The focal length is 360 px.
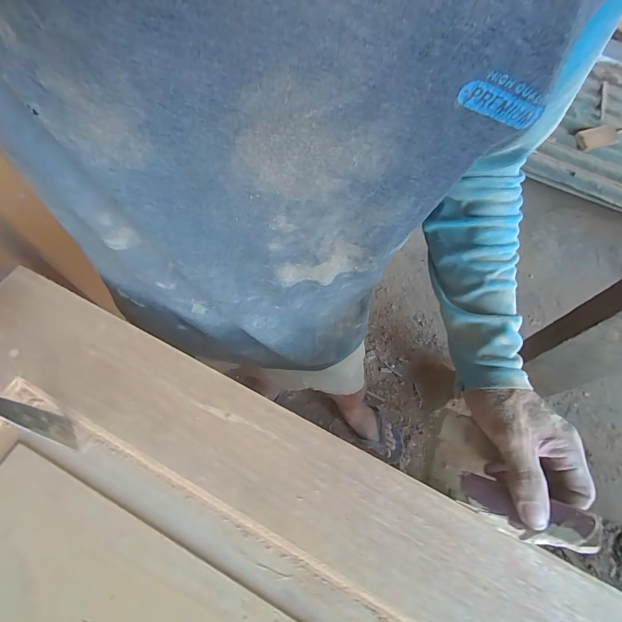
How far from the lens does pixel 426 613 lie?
0.928 feet

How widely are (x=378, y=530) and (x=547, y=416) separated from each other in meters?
0.174

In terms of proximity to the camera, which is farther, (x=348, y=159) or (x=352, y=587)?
(x=352, y=587)

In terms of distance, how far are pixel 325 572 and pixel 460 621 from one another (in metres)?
0.110

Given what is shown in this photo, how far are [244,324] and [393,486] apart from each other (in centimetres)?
21.1

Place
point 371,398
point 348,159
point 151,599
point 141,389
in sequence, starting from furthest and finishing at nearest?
1. point 371,398
2. point 141,389
3. point 151,599
4. point 348,159

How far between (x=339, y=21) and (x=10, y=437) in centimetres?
41.4

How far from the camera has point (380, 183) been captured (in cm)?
21.2

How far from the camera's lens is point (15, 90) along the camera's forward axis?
187 mm

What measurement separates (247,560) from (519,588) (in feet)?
0.733

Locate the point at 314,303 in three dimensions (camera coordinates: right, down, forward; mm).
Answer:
(4, -8, 398)

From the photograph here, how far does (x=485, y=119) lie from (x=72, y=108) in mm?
202

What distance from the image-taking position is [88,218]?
28.2cm

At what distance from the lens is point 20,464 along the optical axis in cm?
32.2

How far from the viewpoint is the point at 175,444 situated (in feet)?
1.078

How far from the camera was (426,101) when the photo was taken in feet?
0.530

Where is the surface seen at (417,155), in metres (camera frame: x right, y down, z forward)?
(0.057, -0.083, 0.192)

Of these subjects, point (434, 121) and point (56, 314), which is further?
point (56, 314)

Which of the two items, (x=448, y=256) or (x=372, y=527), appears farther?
(x=448, y=256)

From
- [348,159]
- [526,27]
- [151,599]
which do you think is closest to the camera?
[526,27]

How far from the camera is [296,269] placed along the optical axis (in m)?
0.314

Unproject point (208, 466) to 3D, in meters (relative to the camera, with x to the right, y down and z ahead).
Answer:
(-0.091, 0.139, 0.321)

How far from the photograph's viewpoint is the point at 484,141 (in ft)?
0.595
